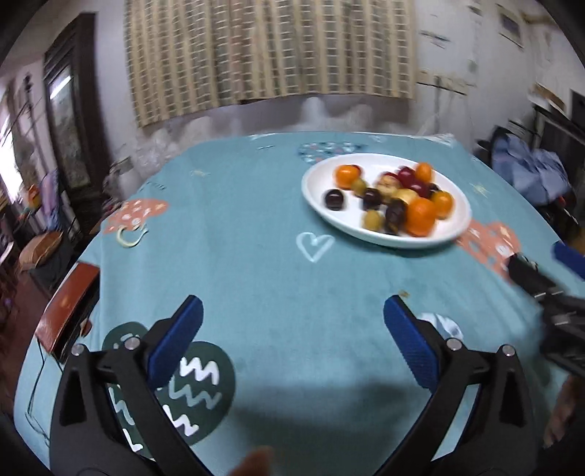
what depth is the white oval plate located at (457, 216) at 0.255m.
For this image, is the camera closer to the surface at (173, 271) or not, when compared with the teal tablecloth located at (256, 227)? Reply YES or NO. YES.
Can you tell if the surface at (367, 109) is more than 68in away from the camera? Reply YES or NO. NO.
